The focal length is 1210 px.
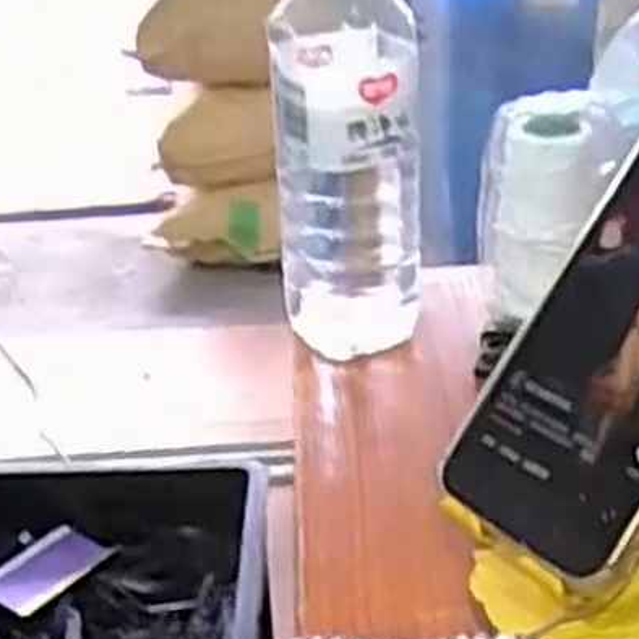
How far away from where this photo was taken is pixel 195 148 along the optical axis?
206.7 centimetres

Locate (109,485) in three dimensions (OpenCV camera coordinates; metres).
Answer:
(-0.180, 0.142, 1.049)

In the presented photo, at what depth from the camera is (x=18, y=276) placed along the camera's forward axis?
2.259m

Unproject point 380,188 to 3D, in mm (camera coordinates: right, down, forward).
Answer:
(29, -62, 578)

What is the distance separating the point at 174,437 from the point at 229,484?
65.2 centimetres

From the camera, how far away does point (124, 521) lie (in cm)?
105.3

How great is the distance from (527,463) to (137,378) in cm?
143.5

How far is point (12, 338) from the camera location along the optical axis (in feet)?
6.559

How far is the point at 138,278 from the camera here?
218.5cm

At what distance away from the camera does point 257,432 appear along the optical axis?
5.414ft

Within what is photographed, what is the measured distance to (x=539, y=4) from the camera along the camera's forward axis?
203.9cm

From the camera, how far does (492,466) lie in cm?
42.7

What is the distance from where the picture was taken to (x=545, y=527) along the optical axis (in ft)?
1.327

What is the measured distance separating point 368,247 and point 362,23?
0.108 m

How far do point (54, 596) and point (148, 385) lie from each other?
2.754ft

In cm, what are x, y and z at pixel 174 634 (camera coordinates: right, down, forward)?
(-11.0, 23.9, 92.9)
